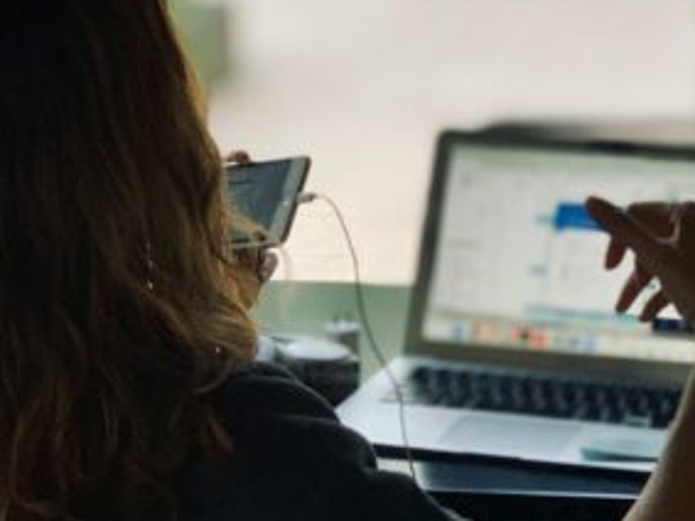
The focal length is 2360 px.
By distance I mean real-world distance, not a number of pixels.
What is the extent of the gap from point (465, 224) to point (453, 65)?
521 centimetres

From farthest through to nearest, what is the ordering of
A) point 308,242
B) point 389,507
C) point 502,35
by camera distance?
point 502,35 → point 308,242 → point 389,507

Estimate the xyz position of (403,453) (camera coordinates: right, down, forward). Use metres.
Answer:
(0.05, 0.17, 2.04)

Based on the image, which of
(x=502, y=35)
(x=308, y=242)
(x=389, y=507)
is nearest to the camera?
(x=389, y=507)

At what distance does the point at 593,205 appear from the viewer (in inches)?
67.9

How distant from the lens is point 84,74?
1483 mm

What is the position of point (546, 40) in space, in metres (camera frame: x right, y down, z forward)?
(0.67, -0.74, 7.91)

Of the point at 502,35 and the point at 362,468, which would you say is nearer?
the point at 362,468

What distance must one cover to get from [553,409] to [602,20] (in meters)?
6.25

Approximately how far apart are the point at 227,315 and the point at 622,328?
2.50 ft

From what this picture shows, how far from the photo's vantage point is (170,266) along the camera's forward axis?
1.53 metres

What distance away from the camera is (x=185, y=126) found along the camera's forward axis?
1.53 m

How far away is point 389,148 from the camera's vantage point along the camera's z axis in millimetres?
6403

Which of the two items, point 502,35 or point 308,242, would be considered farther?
point 502,35

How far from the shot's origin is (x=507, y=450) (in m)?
2.02

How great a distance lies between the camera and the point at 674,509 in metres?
1.62

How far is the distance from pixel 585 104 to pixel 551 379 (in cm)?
475

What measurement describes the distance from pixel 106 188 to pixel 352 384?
2.43 ft

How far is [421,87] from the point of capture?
7.17m

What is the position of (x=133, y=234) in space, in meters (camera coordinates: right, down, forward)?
(-0.13, -0.02, 1.50)

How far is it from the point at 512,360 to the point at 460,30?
19.4 ft

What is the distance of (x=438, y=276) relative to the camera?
2317mm
